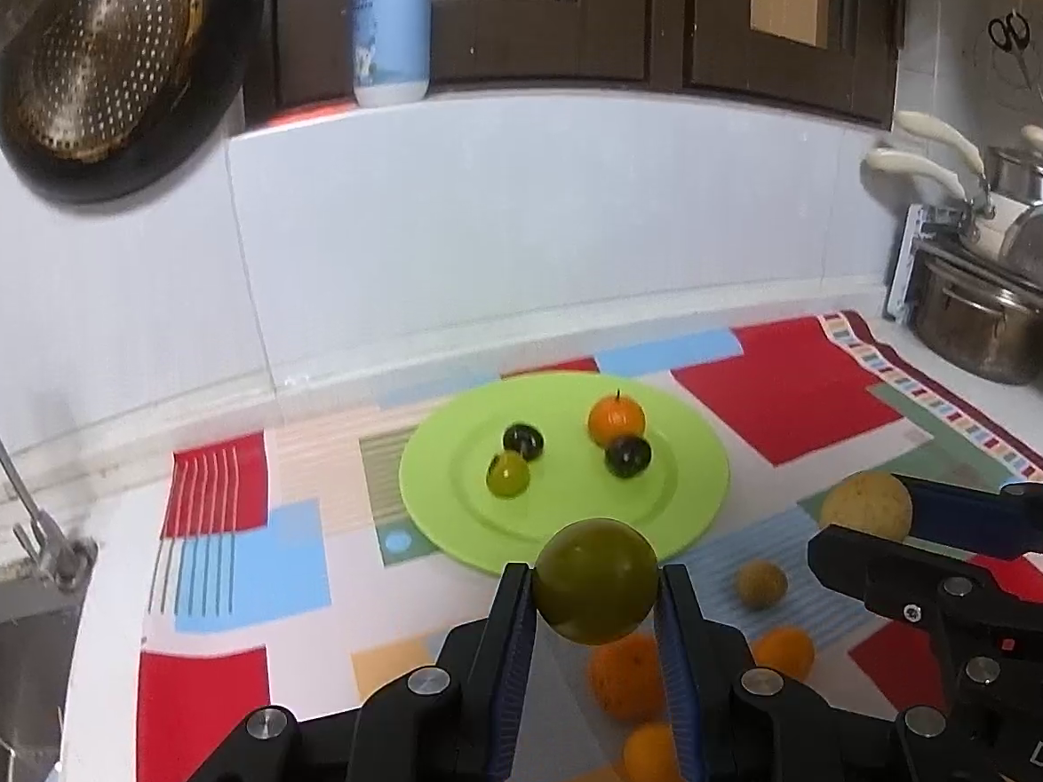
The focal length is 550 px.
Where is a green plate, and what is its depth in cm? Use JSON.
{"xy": [672, 501], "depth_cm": 34.3}
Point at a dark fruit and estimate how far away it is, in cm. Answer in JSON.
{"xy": [598, 573], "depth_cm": 10.5}
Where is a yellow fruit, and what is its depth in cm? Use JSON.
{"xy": [869, 501], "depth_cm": 14.3}
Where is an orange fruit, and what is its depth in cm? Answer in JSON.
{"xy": [647, 762], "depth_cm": 19.1}
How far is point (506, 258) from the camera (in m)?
0.426
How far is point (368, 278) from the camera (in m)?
0.382
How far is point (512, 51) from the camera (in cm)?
38.2
